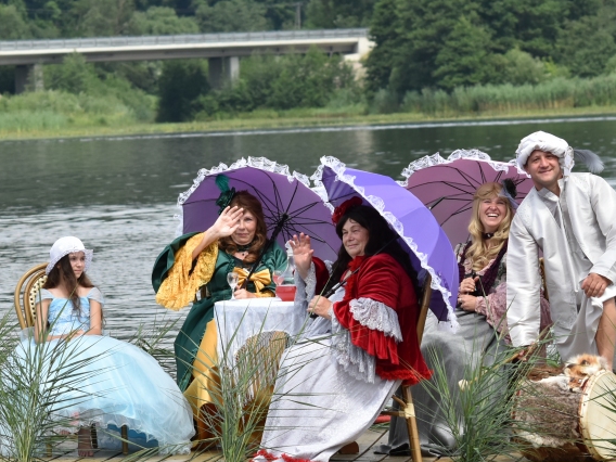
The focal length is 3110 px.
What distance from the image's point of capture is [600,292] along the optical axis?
15.1m

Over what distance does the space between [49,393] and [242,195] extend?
2.14 metres

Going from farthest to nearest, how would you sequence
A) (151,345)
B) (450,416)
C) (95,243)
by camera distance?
(95,243), (151,345), (450,416)

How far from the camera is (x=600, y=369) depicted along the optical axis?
14519 millimetres

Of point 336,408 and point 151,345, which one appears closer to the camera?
point 336,408

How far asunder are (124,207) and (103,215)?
3.11m

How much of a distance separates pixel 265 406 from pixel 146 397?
60cm

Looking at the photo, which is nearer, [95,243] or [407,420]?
[407,420]

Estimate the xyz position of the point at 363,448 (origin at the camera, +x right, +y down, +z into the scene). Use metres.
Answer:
(0.29, 1.11, 15.90)

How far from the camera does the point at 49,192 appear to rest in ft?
220

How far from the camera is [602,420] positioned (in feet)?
47.6

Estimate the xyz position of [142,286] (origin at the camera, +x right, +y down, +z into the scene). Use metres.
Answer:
(-1.86, 0.63, 34.90)

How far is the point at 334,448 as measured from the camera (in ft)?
48.7

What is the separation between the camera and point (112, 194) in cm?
6431

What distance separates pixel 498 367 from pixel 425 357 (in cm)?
90

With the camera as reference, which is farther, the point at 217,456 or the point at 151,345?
the point at 151,345

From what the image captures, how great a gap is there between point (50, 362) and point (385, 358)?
5.44 ft

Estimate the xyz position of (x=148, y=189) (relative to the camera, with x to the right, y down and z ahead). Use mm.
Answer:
(-3442, -898, 66844)

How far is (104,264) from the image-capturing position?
39.8 meters

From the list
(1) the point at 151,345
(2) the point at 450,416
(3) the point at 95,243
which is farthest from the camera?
(3) the point at 95,243

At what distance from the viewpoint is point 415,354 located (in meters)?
14.7

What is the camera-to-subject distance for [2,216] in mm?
55784

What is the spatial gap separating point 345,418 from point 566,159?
1.83 metres
